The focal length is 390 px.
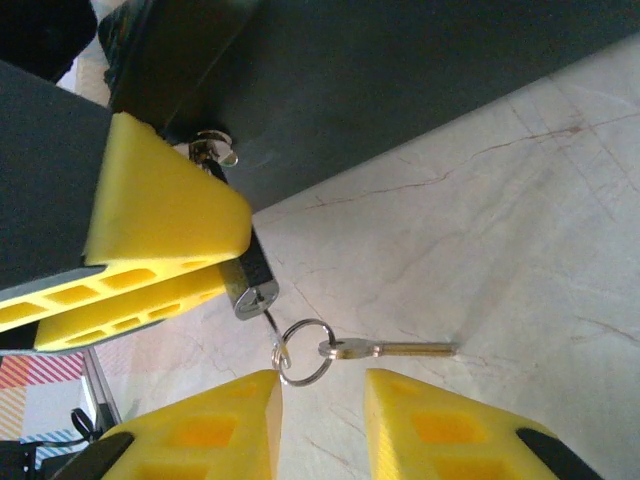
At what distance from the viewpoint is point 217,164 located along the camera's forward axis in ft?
0.381

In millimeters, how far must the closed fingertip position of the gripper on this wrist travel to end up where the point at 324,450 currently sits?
79

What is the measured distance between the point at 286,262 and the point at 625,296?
0.132 meters

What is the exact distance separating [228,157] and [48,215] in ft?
0.206

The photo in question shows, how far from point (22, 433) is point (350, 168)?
29.82 inches

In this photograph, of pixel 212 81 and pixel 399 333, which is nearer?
pixel 212 81

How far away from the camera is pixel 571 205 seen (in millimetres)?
92

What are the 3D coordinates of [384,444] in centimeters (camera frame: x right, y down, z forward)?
(1.2, 3.4, 6.5)

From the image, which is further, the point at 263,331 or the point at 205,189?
the point at 263,331

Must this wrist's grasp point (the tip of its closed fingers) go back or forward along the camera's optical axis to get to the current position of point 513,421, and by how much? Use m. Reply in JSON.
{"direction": "back", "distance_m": 0.028}

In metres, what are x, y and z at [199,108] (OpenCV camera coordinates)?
(-0.031, -0.036, 0.106)

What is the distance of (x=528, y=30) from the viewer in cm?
8.2

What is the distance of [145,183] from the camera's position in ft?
0.274

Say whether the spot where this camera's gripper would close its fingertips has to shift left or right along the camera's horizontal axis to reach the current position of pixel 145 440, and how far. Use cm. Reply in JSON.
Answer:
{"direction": "left", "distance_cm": 2.8}

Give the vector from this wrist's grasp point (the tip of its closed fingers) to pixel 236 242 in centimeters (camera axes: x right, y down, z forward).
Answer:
(-2.1, -3.5, 0.7)

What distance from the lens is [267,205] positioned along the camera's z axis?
0.629 ft

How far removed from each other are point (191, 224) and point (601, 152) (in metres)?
0.095

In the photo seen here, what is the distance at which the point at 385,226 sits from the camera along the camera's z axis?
13.9cm

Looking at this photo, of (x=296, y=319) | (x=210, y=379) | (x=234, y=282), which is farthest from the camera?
(x=210, y=379)

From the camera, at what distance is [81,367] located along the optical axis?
667 mm

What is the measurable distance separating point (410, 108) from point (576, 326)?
69mm

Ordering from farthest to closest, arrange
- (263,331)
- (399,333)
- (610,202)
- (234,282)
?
(263,331)
(399,333)
(234,282)
(610,202)

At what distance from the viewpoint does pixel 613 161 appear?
0.086 metres

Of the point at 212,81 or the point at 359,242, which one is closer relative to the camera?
the point at 212,81

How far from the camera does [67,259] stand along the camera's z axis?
7.2 centimetres

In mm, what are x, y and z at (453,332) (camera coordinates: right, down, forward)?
(40, 27, 114)
